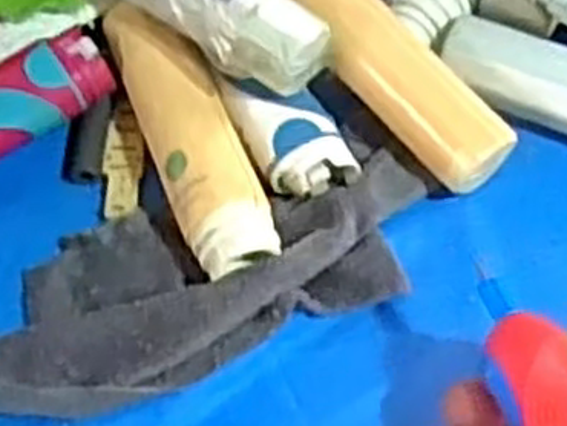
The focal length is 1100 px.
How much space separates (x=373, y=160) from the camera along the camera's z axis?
1.487 ft

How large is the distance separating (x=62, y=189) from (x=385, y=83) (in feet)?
0.456

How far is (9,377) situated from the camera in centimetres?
40.0

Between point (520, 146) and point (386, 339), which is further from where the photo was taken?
point (520, 146)

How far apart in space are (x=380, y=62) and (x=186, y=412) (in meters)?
0.155

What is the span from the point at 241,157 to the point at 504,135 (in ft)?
0.342

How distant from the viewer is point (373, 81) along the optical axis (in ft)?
1.442

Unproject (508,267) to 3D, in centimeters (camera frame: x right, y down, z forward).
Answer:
(8.8, 2.1, 42.6)

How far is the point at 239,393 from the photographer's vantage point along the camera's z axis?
0.403m

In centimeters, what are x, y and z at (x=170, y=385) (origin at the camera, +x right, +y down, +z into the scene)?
(-4.0, 6.2, 40.3)

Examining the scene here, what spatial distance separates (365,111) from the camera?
1.491 ft

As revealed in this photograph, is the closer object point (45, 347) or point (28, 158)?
point (45, 347)

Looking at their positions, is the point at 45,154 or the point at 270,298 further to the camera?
the point at 45,154

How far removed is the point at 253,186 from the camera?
0.423 meters

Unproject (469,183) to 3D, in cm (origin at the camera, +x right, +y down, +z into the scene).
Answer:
(7.4, -1.2, 43.5)

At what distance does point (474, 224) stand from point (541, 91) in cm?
6.2

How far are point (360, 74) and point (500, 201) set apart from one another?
0.250ft

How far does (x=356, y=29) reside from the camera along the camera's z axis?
43.8cm

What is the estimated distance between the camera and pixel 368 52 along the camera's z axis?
0.438 metres

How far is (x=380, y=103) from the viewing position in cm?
44.1
